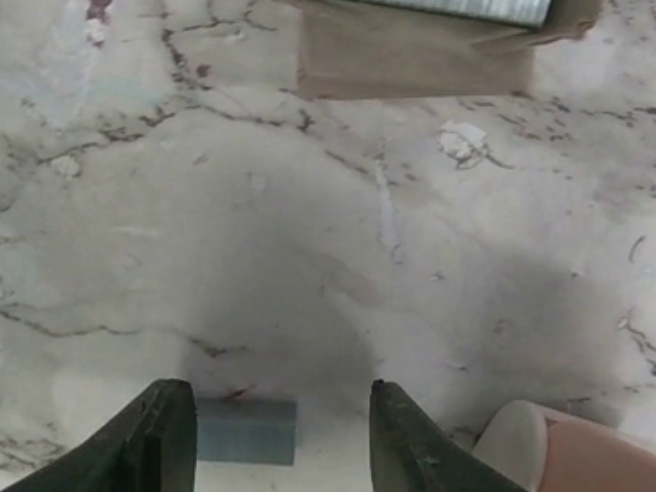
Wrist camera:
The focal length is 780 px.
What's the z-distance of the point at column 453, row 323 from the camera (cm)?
14.9 centimeters.
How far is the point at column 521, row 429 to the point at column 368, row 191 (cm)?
5.3 centimeters.
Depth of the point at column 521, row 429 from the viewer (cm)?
14.4 centimeters.
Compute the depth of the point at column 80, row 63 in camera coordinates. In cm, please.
12.6 centimeters.
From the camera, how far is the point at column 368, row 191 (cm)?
13.6 centimeters.
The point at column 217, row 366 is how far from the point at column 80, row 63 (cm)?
6.3 centimeters.
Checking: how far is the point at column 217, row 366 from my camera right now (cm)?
15.4 centimeters.
